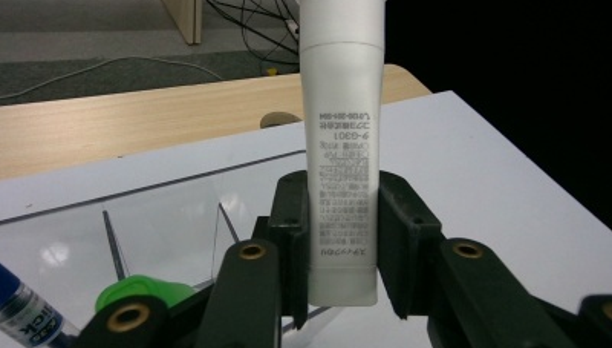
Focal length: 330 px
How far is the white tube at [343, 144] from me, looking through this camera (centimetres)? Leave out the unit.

8.2

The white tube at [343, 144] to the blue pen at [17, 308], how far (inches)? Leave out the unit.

4.1

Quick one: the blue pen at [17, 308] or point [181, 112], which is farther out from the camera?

point [181, 112]

